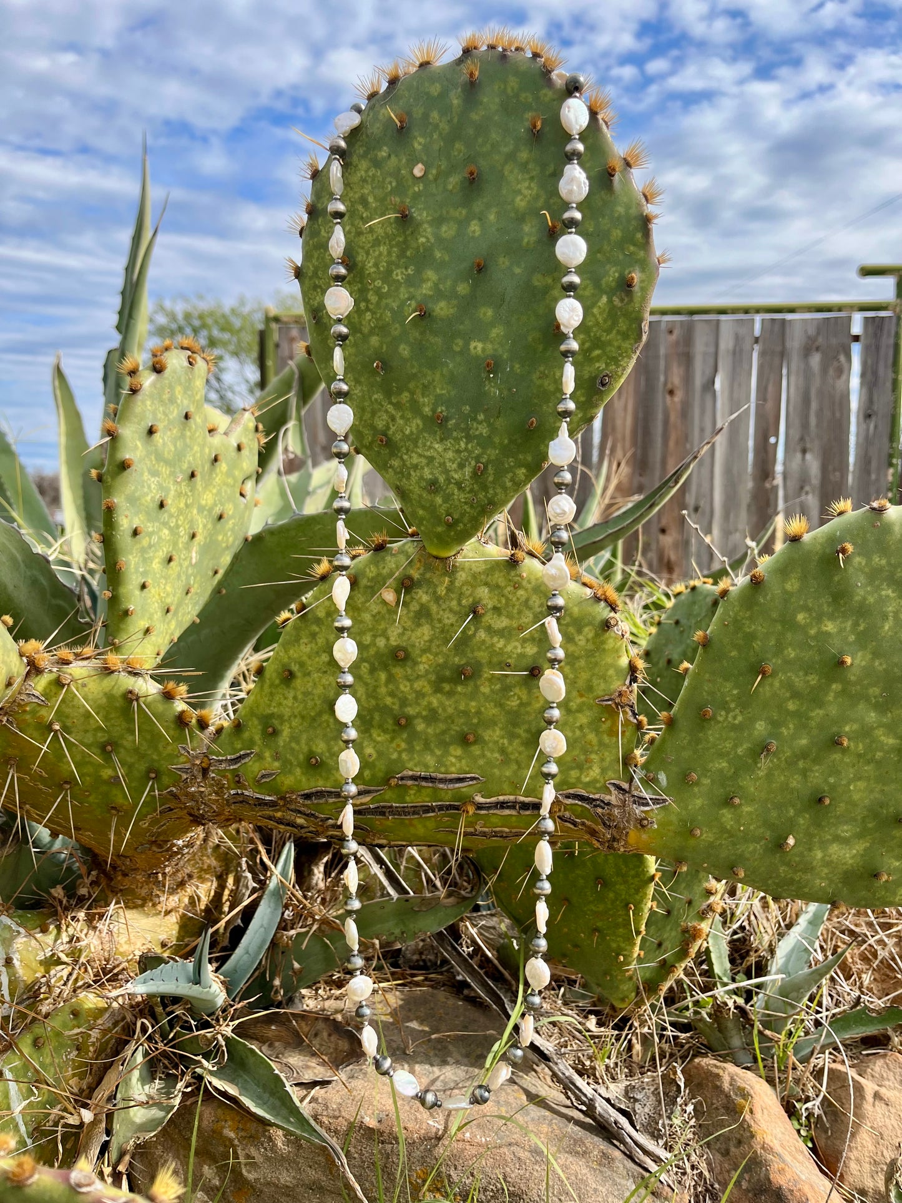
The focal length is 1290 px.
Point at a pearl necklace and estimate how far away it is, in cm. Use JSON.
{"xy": [556, 602], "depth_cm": 50.8}
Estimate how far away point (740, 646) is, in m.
0.525
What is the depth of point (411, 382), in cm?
52.4
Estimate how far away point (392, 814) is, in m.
0.547
